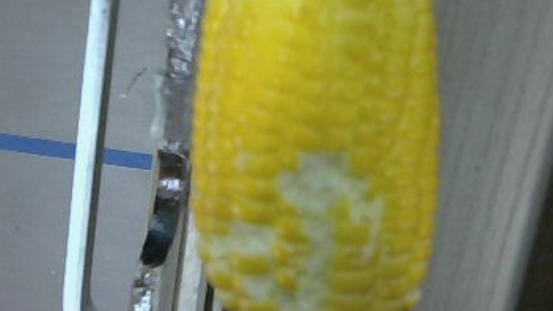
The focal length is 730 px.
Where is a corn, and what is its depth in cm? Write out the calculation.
Pixel: (311, 145)
Opposite edges: (197, 84), (437, 91)
Size in the image = sqrt((437 - 197)**2 + (91 - 84)**2) = 240 px
Actual size ~ 4.2 cm
Distance from the camera = focal length * actual size / size in the image = 730 * 4.2 / 240 = 12.8 cm
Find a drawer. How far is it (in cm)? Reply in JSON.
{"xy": [516, 80], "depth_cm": 25.5}
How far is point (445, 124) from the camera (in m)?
0.261
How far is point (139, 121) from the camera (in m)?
0.419
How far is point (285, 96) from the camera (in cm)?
11.8
